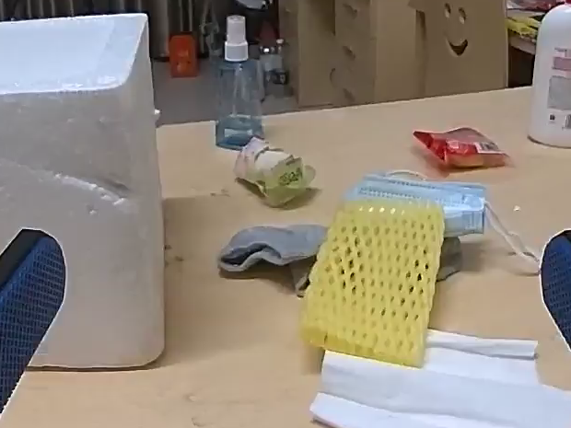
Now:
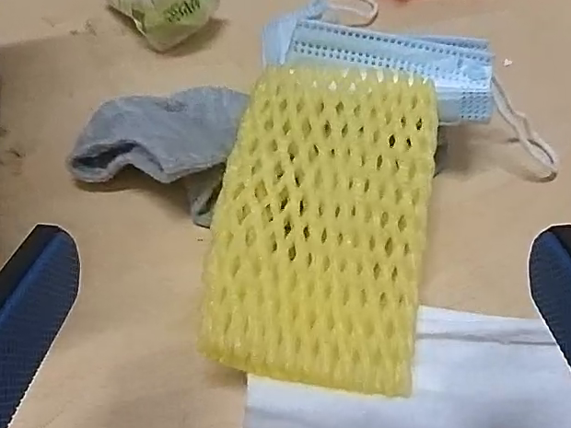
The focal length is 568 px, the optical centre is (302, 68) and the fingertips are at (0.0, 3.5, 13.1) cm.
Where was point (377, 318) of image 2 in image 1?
[401, 324]
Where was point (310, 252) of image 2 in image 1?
[364, 290]
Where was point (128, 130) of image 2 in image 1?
[259, 239]
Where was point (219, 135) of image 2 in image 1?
[315, 246]
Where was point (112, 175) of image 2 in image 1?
[247, 267]
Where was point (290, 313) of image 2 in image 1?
[351, 318]
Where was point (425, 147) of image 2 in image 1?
[435, 239]
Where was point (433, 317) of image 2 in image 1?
[442, 335]
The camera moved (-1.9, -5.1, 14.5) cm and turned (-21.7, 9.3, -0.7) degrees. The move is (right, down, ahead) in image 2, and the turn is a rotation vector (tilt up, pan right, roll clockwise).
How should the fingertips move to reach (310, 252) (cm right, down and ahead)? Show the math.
Match in image 1: (364, 290)
Lens distortion: too large to triangulate
Estimated depth ≈ 16.5 cm
Right of the camera ≈ 0.2 cm
Down from the camera ≈ 5.6 cm
From the fingertips = (right, down, depth) − fingertips = (0.2, 5.6, 16.5) − (0.0, 3.5, 13.1) = (0.2, 2.1, 3.4) cm
Between the fingers? no
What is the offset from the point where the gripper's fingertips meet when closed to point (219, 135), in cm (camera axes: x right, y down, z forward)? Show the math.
Match in image 1: (315, 246)
Lens distortion: too large to triangulate
Estimated depth ≈ 23.1 cm
Right of the camera = (x − centre x) × depth ÷ focal length = (219 − 302) × 23.1 ÷ 568 = -3.4 cm
Down from the camera = (y − centre y) × depth ÷ focal length = (135 − 68) × 23.1 ÷ 568 = 2.7 cm
From the fingertips = (right, down, depth) − fingertips = (-3.4, 2.7, 23.1) − (0.0, 3.5, 13.1) = (-3.4, -0.8, 10.0) cm
Between the fingers? no
